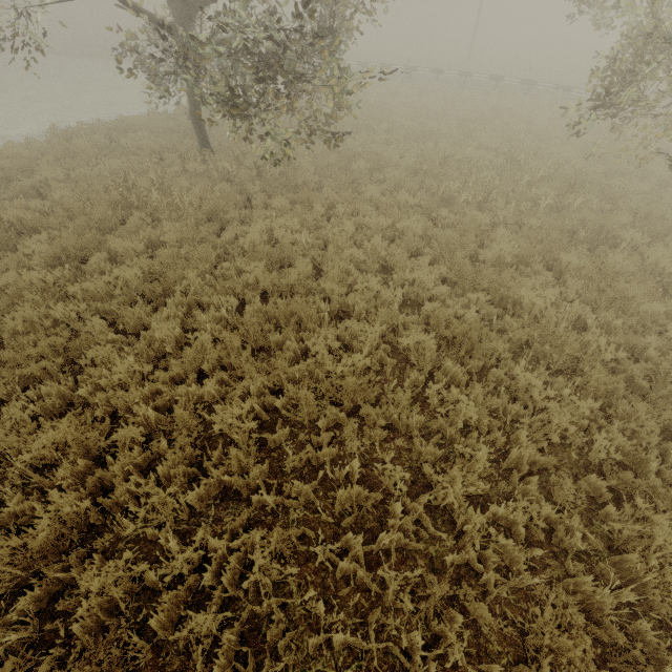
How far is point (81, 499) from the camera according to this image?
3564mm

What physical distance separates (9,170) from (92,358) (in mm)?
8906

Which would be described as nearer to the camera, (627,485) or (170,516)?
(170,516)

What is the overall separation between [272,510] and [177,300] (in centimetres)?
390

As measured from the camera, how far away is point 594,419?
4422mm

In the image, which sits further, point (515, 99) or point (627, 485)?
point (515, 99)

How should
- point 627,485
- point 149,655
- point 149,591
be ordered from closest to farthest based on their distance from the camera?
point 149,655 → point 149,591 → point 627,485

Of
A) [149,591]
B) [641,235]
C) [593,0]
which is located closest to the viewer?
[149,591]

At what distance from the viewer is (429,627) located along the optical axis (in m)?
2.96

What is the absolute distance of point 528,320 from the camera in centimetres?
529

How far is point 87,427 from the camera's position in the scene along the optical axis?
4066 millimetres

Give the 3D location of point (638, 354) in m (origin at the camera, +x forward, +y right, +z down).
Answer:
(5.34, 4.81, 0.29)

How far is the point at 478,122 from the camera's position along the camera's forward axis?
1570cm

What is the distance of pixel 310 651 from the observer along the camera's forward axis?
2.83 metres

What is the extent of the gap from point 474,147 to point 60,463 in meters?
14.4

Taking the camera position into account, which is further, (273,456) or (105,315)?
(105,315)

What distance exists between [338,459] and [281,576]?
135 centimetres

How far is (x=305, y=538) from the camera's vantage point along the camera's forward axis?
3.51 m

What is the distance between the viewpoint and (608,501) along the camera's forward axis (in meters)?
3.79

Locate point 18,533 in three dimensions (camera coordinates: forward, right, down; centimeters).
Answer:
(353, -334, 208)

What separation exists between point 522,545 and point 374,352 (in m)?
2.88

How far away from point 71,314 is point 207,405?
279 centimetres

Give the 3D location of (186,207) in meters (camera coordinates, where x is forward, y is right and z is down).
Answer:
(8.41, -3.75, -3.22)
